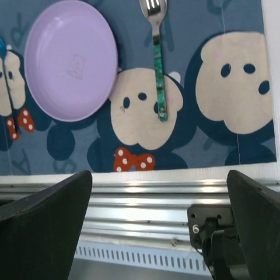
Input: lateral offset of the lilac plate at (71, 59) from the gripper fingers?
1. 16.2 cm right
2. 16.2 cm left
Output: 2
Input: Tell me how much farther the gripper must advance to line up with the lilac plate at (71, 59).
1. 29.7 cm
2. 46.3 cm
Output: 1
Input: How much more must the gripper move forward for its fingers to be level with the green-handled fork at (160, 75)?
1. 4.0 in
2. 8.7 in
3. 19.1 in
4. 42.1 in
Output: 2
